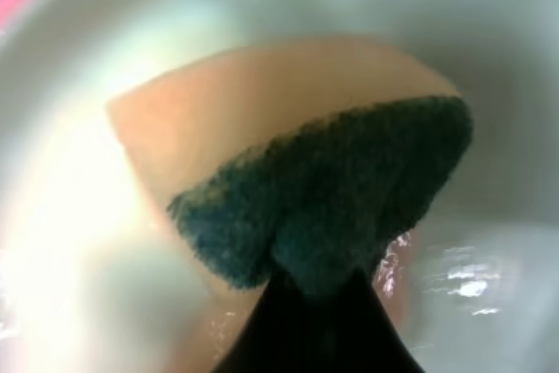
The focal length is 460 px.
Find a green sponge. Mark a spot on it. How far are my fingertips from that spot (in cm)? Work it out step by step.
Where the fingertips would meet: pixel (317, 282), depth ~ 9.5 cm
Green sponge: pixel (303, 209), depth ~ 8.5 cm
Ahead = object depth - fingertip depth = 8.5 - 9.5 = -1.0 cm
Right of the fingertips ~ -0.3 cm
Down from the fingertips ~ -1.7 cm
Straight-line distance = sqrt(ahead**2 + right**2 + down**2) = sqrt((-1.0)**2 + (-0.3)**2 + (-1.7)**2) = 2.0 cm
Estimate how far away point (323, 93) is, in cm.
9.2
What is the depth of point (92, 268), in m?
0.087
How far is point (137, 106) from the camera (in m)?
0.085
